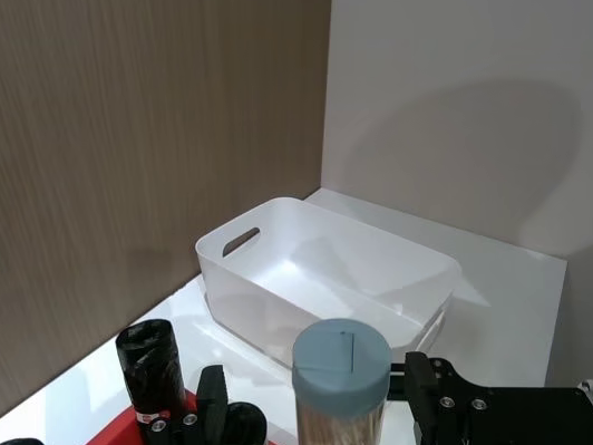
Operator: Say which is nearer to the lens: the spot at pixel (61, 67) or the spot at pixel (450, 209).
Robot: the spot at pixel (61, 67)
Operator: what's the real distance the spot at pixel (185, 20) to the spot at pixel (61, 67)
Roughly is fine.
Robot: ~17 cm
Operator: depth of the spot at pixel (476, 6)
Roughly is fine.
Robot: ~66 cm
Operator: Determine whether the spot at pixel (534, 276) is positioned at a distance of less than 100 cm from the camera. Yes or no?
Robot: yes
